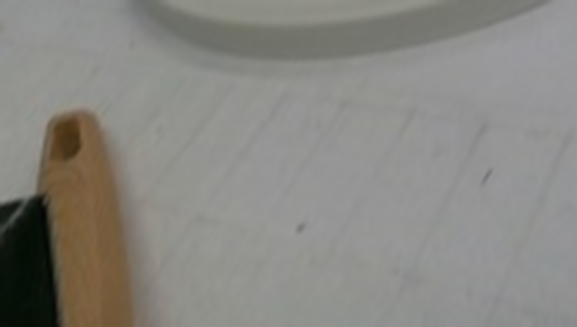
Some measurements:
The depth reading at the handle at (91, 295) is 6.0 inches.
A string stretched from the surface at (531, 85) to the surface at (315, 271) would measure 2.9 inches.
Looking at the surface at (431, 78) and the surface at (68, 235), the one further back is the surface at (431, 78).
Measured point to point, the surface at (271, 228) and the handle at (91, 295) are 1.8 inches apart.
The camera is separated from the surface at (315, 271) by 6.4 inches.
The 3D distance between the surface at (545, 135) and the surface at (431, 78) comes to 1.5 inches.
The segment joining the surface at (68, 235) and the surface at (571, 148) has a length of 4.7 inches.
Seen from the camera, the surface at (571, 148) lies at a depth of 6.6 inches.
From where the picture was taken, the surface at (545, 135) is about 6.8 inches away.
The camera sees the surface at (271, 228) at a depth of 6.9 inches.
